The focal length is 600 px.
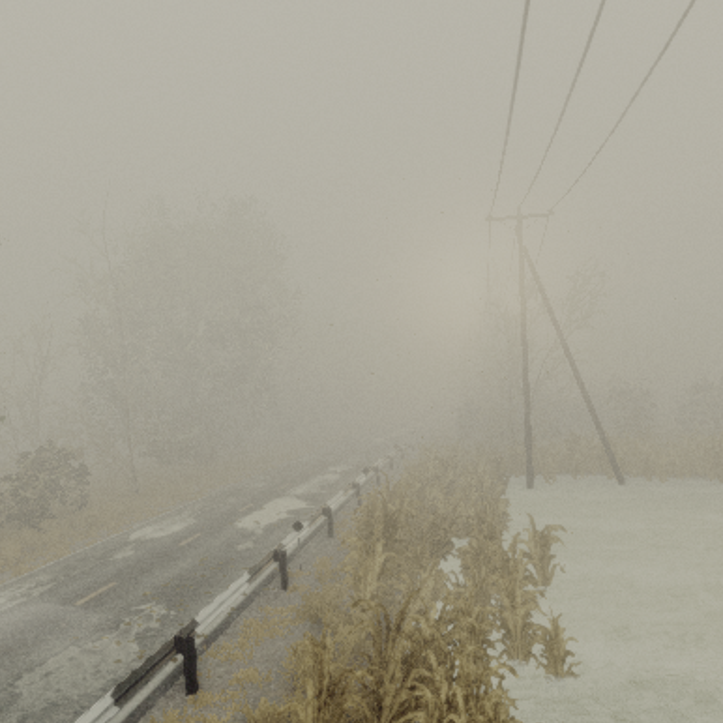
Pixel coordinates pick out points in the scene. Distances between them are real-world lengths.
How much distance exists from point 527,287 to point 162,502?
882 inches

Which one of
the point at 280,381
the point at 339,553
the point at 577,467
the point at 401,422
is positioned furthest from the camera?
the point at 401,422

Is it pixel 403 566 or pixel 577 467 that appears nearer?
pixel 403 566

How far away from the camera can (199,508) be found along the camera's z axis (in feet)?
81.8

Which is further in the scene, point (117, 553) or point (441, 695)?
point (117, 553)

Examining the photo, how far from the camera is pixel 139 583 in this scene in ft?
48.3

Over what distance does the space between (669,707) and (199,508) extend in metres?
19.2

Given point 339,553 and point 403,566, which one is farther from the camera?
point 339,553

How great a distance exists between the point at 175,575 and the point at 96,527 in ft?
31.7

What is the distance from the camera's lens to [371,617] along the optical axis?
11180 mm

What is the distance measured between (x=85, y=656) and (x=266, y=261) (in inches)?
1295

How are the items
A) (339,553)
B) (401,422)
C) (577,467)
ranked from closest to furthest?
(339,553)
(577,467)
(401,422)

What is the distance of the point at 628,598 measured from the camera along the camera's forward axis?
14.2 metres

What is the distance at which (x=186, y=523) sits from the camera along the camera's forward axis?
858 inches

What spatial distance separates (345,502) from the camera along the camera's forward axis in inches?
974

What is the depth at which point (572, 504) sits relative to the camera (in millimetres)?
23885

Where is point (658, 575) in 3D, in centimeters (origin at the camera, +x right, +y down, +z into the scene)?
(739, 539, 1558)

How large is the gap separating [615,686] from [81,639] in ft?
31.6

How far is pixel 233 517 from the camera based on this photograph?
22167 millimetres
